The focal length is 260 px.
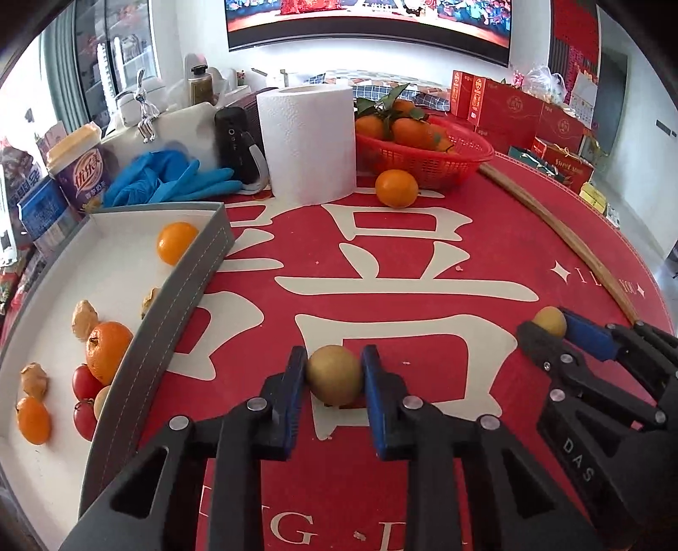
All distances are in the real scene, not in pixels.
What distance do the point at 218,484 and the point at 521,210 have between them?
323mm

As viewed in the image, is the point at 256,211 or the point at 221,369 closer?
the point at 221,369

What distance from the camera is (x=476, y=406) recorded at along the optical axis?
108 mm

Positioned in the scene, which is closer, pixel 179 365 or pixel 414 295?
pixel 179 365

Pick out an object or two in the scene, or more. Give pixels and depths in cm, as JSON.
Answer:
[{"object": "paper roll", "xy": [307, 140], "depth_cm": 17.4}, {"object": "loose orange", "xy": [396, 189], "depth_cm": 19.2}, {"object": "tray", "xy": [187, 297], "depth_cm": 13.8}, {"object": "red cloth", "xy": [424, 263], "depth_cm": 17.1}, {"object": "brown-green fruit", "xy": [335, 375], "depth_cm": 10.1}]

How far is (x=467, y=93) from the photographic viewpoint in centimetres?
97.5

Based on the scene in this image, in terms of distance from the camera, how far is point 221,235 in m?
0.17

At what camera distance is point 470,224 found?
7.90 inches

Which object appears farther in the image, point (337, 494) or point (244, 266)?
point (244, 266)

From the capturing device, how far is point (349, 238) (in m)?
0.19

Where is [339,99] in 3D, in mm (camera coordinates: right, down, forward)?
(5, -141, 157)

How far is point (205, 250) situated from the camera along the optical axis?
150mm

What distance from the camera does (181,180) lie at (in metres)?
0.19

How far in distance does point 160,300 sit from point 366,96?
5.056 feet

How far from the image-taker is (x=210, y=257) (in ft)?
0.52

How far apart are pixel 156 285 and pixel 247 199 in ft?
0.39

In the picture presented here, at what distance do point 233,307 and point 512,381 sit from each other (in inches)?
6.69

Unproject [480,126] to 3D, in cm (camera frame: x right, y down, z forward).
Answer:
(75.9, -83.7, 98.8)
